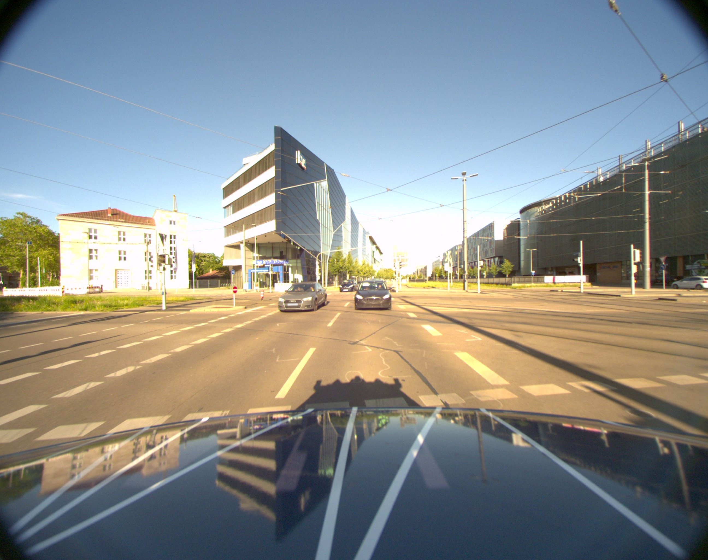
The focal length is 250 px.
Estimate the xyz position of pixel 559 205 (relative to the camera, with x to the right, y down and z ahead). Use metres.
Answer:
(56.65, -21.44, 69.10)

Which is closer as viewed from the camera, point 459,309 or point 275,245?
point 459,309

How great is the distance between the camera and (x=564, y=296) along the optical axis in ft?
61.6

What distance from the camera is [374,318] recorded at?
1046 centimetres

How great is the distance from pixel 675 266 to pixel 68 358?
66.6 m

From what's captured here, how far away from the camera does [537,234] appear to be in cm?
7812

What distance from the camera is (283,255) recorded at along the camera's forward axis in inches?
1740

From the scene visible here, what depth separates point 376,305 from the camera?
12186 mm

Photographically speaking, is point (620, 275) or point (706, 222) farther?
point (620, 275)

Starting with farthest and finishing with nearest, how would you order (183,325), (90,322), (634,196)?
(634,196) → (90,322) → (183,325)

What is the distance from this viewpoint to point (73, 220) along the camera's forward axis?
4133 cm

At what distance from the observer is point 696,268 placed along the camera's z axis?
36638 millimetres

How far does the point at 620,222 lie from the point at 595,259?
8.92 m

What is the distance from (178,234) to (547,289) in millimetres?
62079

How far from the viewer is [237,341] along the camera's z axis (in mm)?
6926

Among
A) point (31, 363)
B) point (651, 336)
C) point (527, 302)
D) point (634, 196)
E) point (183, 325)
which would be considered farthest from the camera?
point (634, 196)

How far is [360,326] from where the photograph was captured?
340 inches

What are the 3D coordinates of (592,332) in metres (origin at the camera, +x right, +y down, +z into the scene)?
(6.69, 1.41, 7.03)

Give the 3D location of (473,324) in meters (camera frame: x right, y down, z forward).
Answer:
(4.17, 1.45, 8.77)

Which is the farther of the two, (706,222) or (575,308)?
(706,222)

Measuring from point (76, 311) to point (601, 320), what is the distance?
25722mm

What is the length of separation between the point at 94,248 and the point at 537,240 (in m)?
109

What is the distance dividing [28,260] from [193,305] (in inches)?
2682
